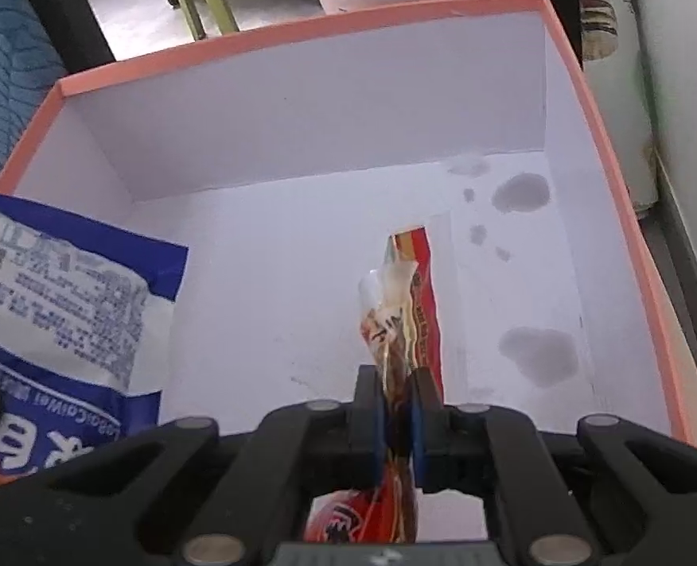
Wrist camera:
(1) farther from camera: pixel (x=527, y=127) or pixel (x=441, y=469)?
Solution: pixel (x=527, y=127)
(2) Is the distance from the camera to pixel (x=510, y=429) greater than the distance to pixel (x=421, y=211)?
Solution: no
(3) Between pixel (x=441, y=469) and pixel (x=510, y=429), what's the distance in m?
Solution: 0.014
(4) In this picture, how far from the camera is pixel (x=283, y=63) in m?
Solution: 0.300
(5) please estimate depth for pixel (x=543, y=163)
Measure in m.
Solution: 0.315
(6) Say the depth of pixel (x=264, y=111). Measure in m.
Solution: 0.325
